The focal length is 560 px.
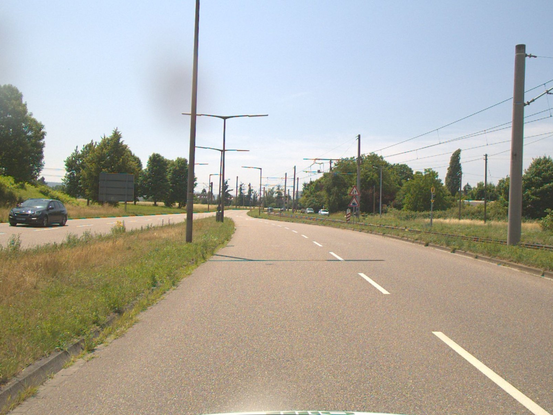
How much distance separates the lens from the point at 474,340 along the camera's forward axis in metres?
6.32

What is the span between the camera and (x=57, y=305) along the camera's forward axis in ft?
22.8

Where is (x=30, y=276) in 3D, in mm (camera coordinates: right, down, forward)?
(-3921, 1047, 8934)

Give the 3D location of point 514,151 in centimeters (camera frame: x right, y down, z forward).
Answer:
(862, -192, 2017)

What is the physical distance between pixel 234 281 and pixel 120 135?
62.9 meters

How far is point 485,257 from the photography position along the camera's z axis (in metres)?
15.9

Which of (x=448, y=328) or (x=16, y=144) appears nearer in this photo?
(x=448, y=328)

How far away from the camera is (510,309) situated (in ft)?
27.2

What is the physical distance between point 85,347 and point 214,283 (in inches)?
197

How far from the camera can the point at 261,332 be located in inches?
265

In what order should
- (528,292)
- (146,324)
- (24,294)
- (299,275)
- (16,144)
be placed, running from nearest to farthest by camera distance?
(146,324)
(24,294)
(528,292)
(299,275)
(16,144)

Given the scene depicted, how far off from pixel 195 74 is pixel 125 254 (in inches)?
306

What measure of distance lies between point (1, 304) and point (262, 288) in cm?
463

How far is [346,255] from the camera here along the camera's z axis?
17190 millimetres

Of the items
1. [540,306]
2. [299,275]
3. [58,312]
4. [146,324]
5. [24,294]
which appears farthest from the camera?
[299,275]

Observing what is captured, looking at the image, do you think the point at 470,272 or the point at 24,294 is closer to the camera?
the point at 24,294

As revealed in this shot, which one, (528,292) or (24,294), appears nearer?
(24,294)

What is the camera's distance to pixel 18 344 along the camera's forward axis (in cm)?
531

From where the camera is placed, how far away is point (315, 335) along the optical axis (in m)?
6.52

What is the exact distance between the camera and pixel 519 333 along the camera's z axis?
22.0 feet

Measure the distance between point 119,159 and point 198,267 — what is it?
191 feet

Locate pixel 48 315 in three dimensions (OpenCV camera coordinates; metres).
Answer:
(-2.66, 1.20, 6.55)

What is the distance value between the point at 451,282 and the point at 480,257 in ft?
18.5
